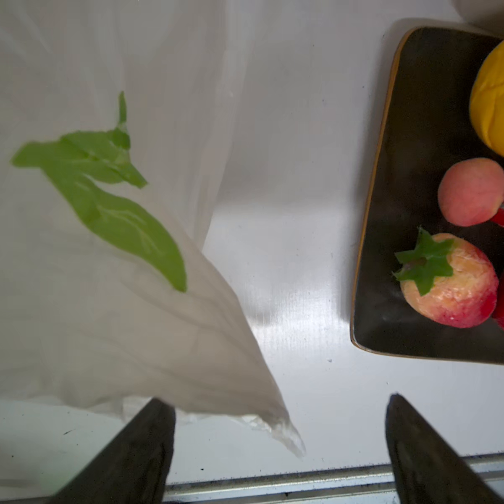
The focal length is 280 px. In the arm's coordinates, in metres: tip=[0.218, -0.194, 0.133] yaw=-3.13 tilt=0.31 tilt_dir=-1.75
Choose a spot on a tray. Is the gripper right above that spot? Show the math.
Tray: at (381, 261)
Where the gripper would land: (267, 293)
Gap right in the picture ~ 0.078 m
Gap up in the picture ~ 0.028 m
Picture right, in the arm's axes = (cos(yaw), sin(yaw)) = (cos(-3.13), sin(-3.13)) = (-1.000, -0.012)
Picture up, in the arm's axes = (-sin(yaw), cos(yaw)) = (0.012, -1.000)
Move = gap right * picture right + gap up * picture up = 0.078 * (-1.000, -0.012) + 0.028 * (0.012, -1.000) = (-0.078, -0.029) m
Target = tip + move = (0.218, -0.194) + (-0.078, -0.029) = (0.140, -0.223) m
Distance to move = sqrt((-0.078)**2 + (-0.029)**2) = 0.083 m
Lined up (within 0.02 m)? 0.083 >= 0.02, so no
